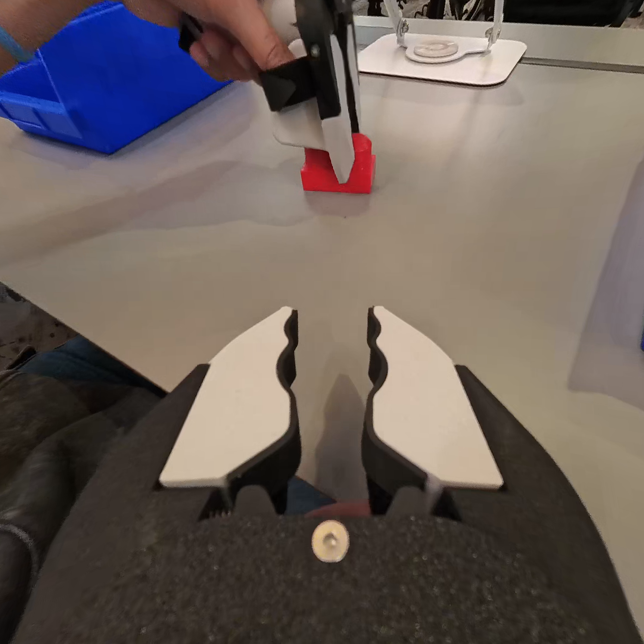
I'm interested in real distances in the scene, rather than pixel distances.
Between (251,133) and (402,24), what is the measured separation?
12.60 inches

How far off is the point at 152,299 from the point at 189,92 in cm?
34.9

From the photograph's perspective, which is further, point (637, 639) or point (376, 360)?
point (376, 360)

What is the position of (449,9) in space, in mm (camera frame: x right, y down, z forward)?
(760, -1836, 1818)

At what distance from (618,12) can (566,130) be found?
5.459 ft

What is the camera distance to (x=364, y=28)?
56.7 centimetres

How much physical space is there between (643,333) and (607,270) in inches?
2.04

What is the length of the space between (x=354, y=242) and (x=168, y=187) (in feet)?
0.679

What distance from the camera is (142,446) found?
0.069 m

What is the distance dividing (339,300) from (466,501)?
160 mm

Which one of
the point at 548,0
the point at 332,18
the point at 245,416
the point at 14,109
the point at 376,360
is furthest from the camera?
the point at 548,0

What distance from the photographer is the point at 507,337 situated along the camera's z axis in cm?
17.6

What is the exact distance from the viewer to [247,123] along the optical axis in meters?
0.385

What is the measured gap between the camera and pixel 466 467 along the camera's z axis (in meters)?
0.062

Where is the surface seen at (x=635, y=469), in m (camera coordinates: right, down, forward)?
(0.145, 0.069, 0.129)

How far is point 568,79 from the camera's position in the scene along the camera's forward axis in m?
0.368

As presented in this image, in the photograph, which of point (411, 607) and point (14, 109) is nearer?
point (411, 607)

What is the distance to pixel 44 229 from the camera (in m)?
0.292

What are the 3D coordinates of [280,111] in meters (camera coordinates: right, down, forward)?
(-0.030, -0.153, 0.229)

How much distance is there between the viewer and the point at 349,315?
199 mm

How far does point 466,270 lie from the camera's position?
21.0cm

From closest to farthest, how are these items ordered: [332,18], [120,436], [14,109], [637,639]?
[637,639] → [332,18] → [120,436] → [14,109]

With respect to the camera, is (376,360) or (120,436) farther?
(120,436)
